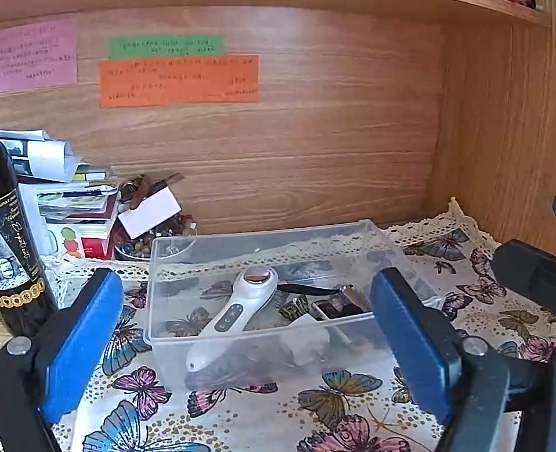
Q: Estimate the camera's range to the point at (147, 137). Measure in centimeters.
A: 43.8 cm
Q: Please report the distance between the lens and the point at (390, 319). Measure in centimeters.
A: 9.7 cm
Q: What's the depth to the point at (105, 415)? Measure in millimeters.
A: 243 mm
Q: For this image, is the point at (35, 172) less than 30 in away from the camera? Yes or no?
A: yes
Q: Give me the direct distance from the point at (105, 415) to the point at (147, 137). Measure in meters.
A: 0.342 m
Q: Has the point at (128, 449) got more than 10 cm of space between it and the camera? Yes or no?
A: yes
